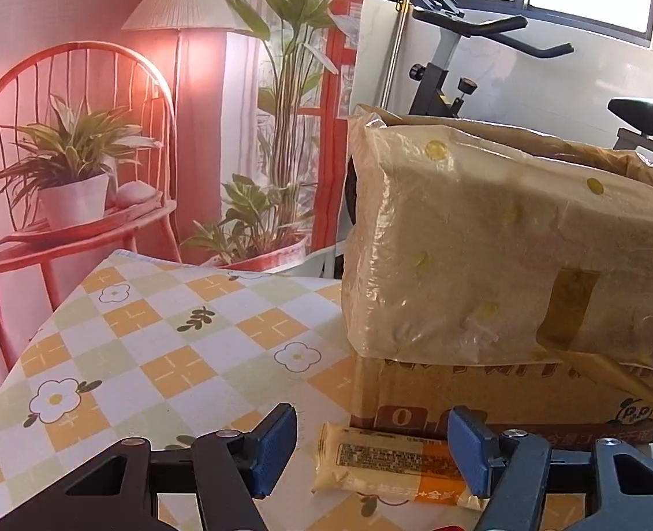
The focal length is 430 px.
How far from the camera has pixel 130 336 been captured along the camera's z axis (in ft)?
1.34

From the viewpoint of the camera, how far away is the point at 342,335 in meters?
0.43

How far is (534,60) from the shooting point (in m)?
1.15

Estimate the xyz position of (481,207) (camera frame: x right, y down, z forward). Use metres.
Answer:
(0.077, -0.031, 0.208)

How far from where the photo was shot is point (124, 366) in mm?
370

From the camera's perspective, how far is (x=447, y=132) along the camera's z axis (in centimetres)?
19.9

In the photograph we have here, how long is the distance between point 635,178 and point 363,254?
325mm

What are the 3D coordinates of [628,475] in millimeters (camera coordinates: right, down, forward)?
(65, 44, 68)

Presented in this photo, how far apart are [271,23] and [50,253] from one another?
0.63 metres

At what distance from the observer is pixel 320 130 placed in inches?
41.54

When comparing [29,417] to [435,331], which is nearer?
[435,331]

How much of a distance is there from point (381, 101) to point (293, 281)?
4.129 feet

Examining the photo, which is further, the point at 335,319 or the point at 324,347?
the point at 335,319

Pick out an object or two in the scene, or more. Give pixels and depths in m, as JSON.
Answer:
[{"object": "cardboard box", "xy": [493, 404], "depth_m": 0.272}, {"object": "checked tablecloth", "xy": [159, 337], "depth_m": 0.412}]

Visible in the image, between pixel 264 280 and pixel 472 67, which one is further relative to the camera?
pixel 472 67

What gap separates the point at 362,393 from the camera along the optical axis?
277mm

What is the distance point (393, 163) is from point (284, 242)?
924mm

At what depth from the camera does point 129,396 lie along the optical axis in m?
0.34
